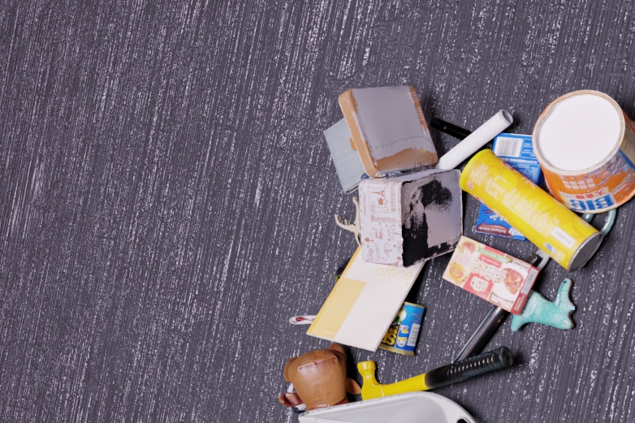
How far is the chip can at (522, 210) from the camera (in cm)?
106.4
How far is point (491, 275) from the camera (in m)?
1.111
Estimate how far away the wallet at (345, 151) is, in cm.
132.1
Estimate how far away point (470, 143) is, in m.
1.171
